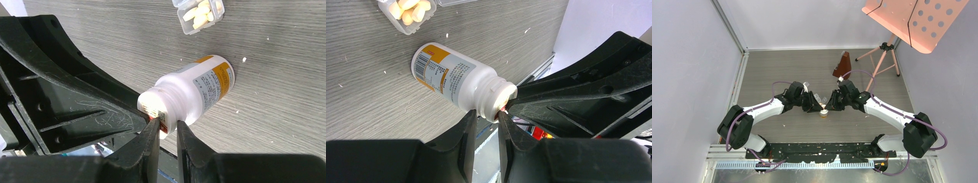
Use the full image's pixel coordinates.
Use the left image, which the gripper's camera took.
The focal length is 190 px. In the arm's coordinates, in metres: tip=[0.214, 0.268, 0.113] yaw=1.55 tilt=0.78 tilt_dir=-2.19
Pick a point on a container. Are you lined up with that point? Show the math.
Container: pixel (190, 26)
Going straight down, the gripper lands at: (167, 124)
Offset right in the image ≈ -0.041 m (as if seen from straight overhead; perspective puts the point's pixel right of the landing spot)
Offset up in the image ≈ 0.064 m
Image right, in the arm's axes = (cos(yaw), sin(yaw)) = (cos(1.55), sin(1.55)) = (0.021, 1.000)
Image up, in the arm's axes = (-sin(yaw), cos(yaw)) = (-1.000, 0.021)
Move = offset right × image right + offset up × image up = -0.041 × (0.021, 1.000) + 0.064 × (-1.000, 0.021) = (-0.065, -0.040) m
Target = tip + move = (0.214, 0.268) + (-0.065, -0.040) = (0.149, 0.228) m
Length of the move = √((-0.065)² + (-0.040)²) = 0.076 m
Lined up (within 0.02 m)? 0.076 ≥ 0.02, so no
